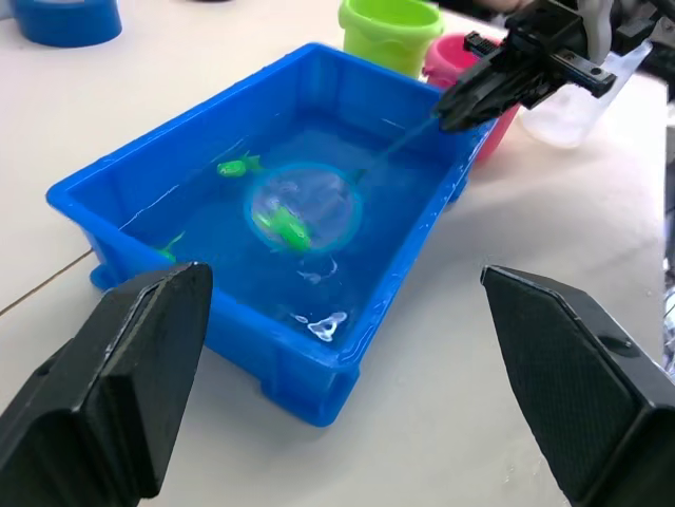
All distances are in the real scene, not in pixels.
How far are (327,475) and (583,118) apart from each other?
432mm

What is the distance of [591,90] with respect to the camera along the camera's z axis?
238 mm

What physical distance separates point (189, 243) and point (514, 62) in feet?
0.794

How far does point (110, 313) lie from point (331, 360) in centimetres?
11.9

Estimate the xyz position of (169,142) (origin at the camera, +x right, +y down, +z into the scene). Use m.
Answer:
(-0.104, -0.074, 0.265)

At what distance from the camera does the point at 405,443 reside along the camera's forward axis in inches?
8.66

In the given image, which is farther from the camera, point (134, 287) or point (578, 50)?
point (578, 50)

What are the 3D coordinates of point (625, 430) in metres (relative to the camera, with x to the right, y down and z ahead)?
(0.042, 0.025, 0.058)

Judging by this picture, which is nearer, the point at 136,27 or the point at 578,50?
the point at 578,50

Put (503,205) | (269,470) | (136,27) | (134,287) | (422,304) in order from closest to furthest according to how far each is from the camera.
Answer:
(134,287), (269,470), (422,304), (503,205), (136,27)

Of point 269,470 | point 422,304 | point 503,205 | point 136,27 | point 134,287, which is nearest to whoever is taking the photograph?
point 134,287

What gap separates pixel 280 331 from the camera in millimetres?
184

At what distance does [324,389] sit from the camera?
0.197 m

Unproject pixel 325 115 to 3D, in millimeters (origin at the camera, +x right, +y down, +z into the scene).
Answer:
(-7, -141, 410)

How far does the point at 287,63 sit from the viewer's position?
34.9 cm

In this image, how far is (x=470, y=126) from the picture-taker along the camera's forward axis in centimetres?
27.5

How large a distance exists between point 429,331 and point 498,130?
0.744 feet

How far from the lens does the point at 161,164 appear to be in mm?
270

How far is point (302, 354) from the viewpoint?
176mm

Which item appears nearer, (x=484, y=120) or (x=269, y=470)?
(x=269, y=470)

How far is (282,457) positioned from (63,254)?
191 mm

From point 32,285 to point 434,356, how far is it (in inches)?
9.88

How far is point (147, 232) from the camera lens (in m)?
0.278
